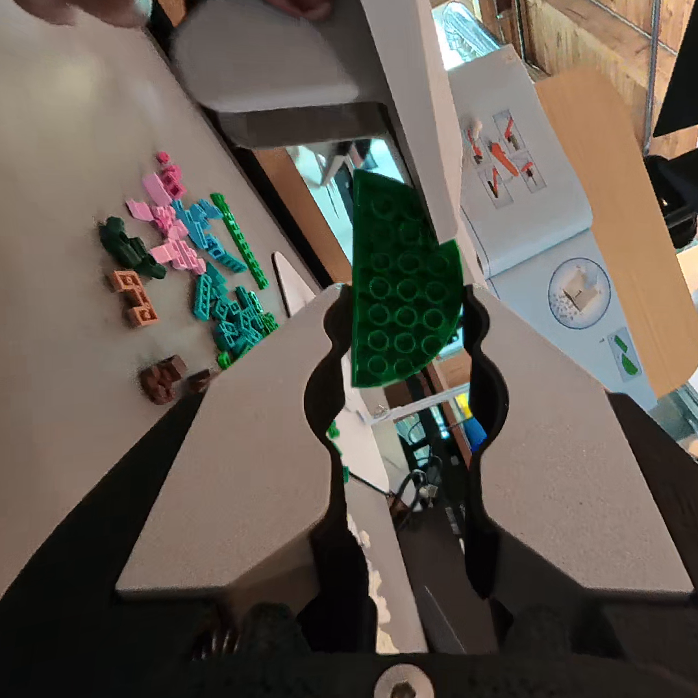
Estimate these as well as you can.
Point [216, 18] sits 0.122m from the camera.
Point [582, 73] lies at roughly 0.476m from the camera.
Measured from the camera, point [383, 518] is 0.473m away.
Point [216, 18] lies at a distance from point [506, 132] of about 0.407m.
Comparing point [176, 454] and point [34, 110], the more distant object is point [34, 110].
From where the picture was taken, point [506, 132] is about 0.465m away.
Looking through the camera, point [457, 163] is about 0.131m away.
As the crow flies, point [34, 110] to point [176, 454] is 0.209m.
